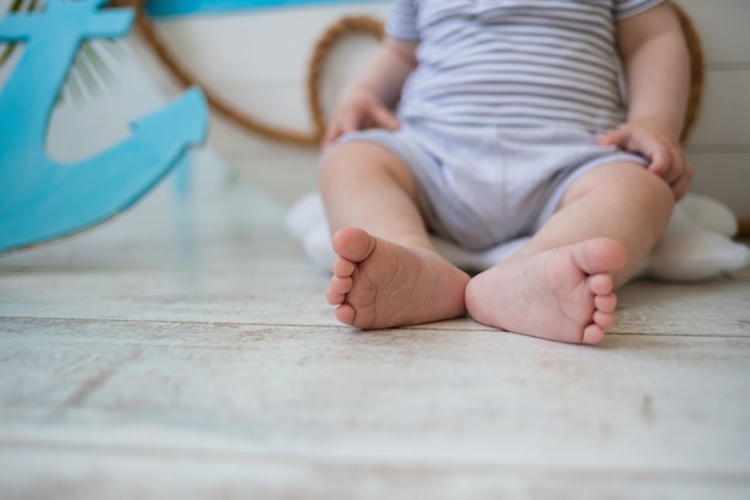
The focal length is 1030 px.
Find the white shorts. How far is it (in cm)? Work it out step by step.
Pixel: (491, 176)
Edge pixels: (338, 143), (645, 164)
Span in pixels = sqrt((645 - 338)**2 + (164 - 143)**2) = 308 px
True span ~ 26.0 cm
Distance from the camera = focal length * true span / span in pixels = 1030 * 26.0 / 308 = 86.9 cm
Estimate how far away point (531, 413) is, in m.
0.580
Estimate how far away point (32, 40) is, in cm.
100.0
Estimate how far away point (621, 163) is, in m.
0.820
